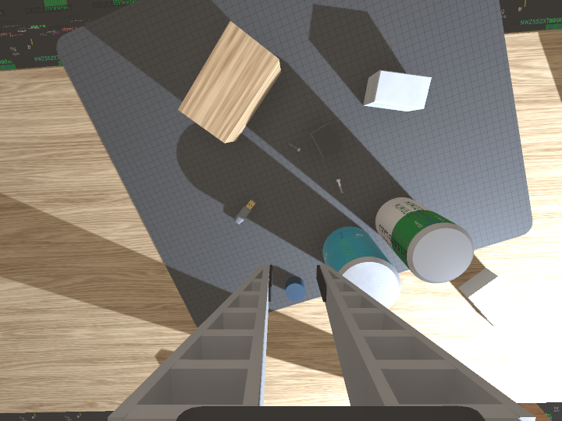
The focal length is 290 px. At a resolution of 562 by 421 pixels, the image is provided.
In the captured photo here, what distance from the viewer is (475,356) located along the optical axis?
46.4 centimetres

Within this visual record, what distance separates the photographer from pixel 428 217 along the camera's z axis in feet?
1.000

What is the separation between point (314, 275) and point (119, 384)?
391 millimetres

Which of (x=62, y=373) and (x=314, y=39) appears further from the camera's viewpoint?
(x=62, y=373)

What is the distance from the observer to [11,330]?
47.7 cm

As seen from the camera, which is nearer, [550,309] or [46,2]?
[550,309]

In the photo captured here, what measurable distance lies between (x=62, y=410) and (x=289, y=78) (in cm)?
67.8

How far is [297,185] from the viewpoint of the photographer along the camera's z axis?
39.8cm

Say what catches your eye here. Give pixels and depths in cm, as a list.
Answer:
- plug (244, 212): 39.8 cm
- cylinder (295, 288): 41.7 cm
- block (231, 85): 30.1 cm
- can (362, 263): 30.7 cm

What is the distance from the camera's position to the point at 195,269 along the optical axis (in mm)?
436

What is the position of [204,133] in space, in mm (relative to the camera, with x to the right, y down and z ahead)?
(-101, -101, 384)

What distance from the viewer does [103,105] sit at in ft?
1.240

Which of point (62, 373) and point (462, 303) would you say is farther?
point (62, 373)

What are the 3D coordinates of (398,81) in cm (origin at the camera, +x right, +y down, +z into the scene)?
(12.7, -14.0, 31.5)

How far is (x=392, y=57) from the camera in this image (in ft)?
1.158

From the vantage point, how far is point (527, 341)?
0.454m

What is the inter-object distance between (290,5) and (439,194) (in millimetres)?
304

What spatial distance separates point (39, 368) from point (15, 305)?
4.85 inches
